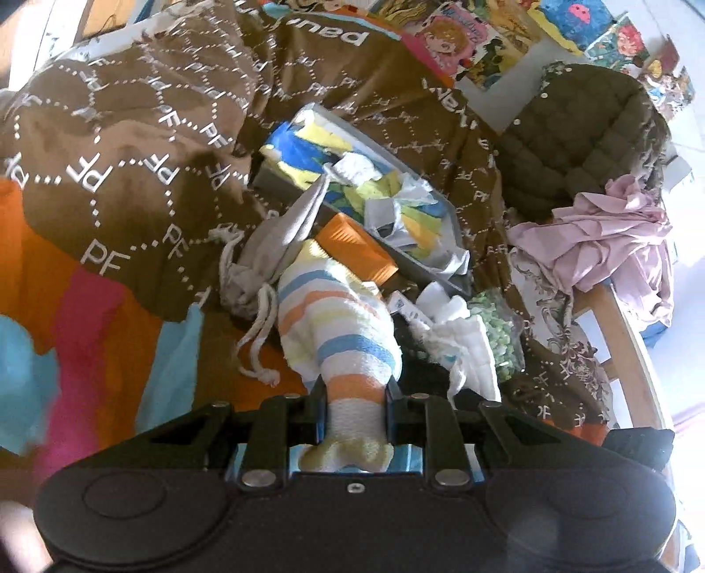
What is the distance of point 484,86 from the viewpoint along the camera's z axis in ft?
3.203

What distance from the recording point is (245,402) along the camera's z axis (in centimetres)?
21.7

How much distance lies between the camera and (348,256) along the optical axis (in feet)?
1.236

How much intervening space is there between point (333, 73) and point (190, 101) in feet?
1.245

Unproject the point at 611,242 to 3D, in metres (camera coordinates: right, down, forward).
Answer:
(0.589, -0.145, 0.588)

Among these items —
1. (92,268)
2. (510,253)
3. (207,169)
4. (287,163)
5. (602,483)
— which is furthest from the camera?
(510,253)

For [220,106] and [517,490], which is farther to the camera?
[220,106]

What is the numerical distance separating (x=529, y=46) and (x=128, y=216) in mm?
1354

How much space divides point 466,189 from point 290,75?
0.427 m

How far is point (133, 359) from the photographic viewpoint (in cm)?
17.5

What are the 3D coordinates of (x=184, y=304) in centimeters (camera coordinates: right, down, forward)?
(-12.8, 0.0, 22.2)

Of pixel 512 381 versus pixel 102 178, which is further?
pixel 512 381

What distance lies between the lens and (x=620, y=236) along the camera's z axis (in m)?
0.586

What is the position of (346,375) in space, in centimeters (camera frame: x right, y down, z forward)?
(-0.4, 2.8, 12.8)

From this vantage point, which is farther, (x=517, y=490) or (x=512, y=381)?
(x=512, y=381)

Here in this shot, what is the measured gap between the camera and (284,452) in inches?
2.75

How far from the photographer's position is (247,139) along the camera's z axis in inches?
14.95

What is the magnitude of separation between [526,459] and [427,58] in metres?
0.938

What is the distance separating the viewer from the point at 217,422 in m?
0.082

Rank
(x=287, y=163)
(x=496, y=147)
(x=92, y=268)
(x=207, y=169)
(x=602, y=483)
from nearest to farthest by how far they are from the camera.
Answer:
(x=602, y=483), (x=92, y=268), (x=207, y=169), (x=287, y=163), (x=496, y=147)

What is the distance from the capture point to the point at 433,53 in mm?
890

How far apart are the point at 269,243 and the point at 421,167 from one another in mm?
524

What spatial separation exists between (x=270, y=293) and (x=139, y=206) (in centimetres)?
12.7
